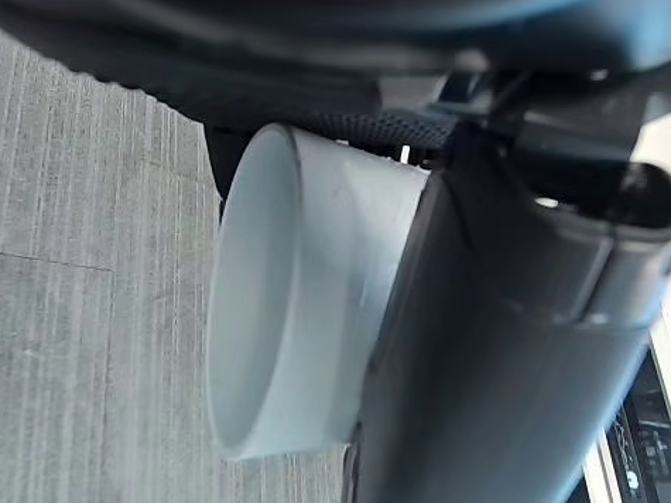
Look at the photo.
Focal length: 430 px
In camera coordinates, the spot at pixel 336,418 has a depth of 3.6 inches.
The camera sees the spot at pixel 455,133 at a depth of 2.4 inches.
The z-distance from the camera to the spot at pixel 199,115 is 5.0 inches.
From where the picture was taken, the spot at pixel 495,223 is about 2.0 inches away.
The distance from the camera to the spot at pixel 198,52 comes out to 2.0 inches.
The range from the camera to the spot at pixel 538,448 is 2.3 inches.
